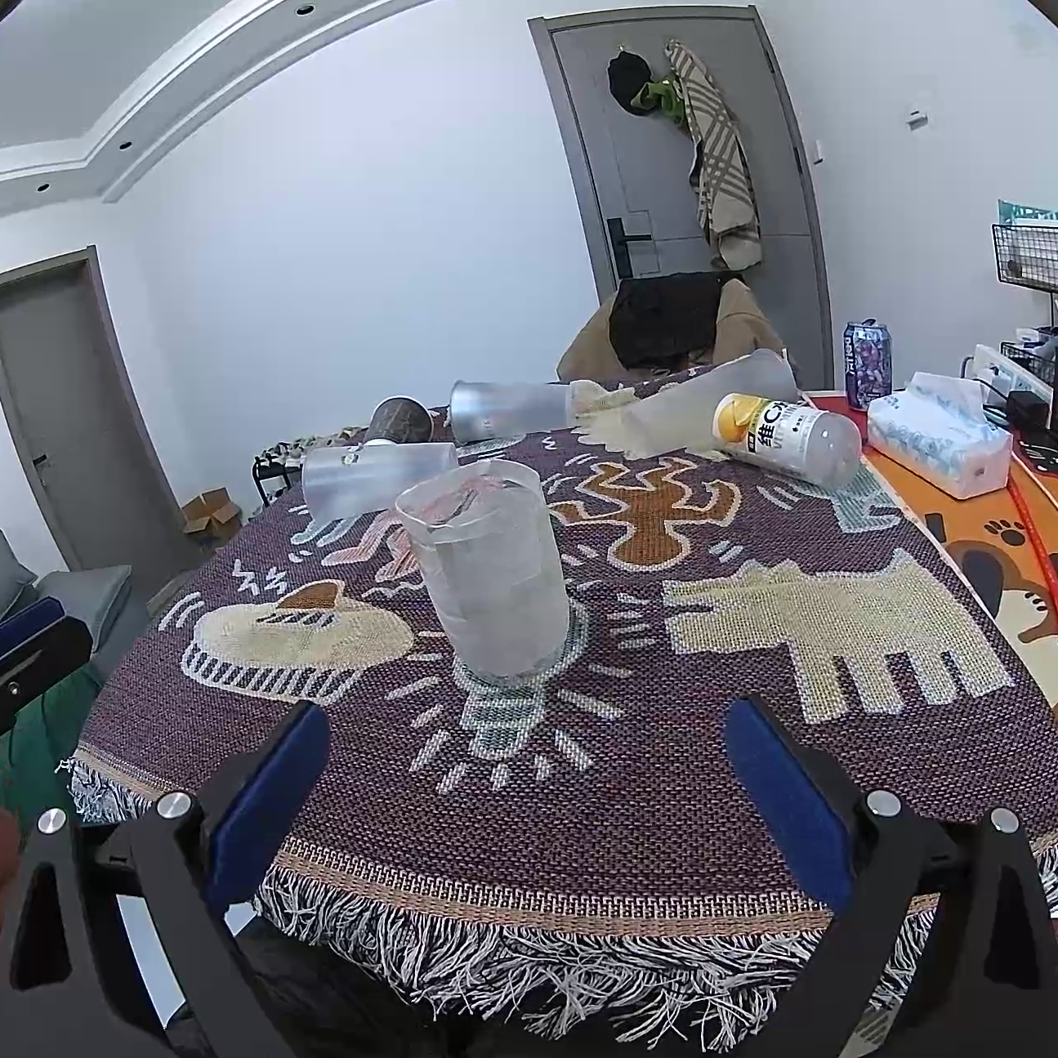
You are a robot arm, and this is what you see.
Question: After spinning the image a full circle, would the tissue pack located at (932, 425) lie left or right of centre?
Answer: right

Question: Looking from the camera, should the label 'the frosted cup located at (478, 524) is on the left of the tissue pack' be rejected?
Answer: no

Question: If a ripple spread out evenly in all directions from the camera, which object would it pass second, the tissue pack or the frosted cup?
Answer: the tissue pack

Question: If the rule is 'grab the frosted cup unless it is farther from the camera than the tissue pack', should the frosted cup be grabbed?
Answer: yes

